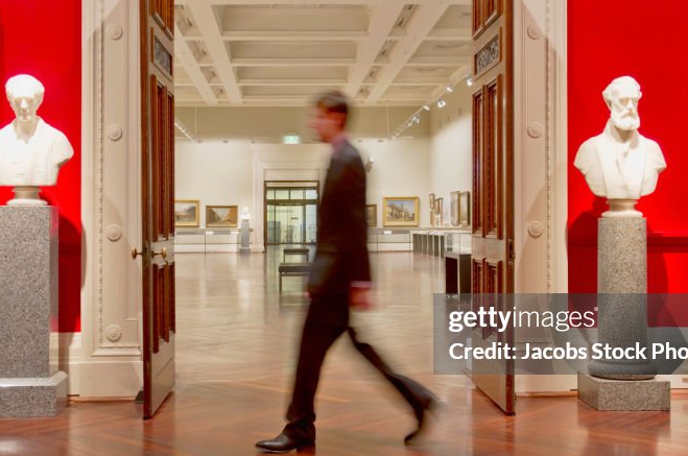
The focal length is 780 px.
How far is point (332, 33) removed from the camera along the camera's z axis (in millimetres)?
14566

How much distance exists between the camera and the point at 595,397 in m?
4.96

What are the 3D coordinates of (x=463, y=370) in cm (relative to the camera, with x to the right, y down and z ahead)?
(94, 113, 616)

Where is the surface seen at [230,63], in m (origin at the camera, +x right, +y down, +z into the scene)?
(-2.52, -3.65, 17.07)

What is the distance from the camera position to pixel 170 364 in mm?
5372

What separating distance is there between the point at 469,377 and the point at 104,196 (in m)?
2.99

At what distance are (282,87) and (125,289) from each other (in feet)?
53.4

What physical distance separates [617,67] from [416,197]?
19.8 metres

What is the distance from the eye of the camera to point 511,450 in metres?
4.04

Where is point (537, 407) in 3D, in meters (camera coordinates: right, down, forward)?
(1.24, 1.16, 5.04)

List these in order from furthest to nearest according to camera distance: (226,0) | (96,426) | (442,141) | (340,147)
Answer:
(442,141)
(226,0)
(96,426)
(340,147)

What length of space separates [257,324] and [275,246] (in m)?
17.0

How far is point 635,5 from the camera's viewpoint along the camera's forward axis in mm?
5489

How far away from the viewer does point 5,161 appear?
4.81 m

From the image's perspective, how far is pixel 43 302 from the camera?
4.81 meters

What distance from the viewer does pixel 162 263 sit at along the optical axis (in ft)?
16.5

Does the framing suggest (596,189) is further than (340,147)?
Yes

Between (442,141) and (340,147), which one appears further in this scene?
(442,141)

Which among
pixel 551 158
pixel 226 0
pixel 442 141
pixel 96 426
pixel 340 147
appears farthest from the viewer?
pixel 442 141

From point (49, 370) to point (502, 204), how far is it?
302 centimetres

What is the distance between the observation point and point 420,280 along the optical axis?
14.3 m

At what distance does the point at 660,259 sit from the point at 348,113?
2887 mm

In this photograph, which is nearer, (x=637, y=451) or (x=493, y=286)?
(x=637, y=451)
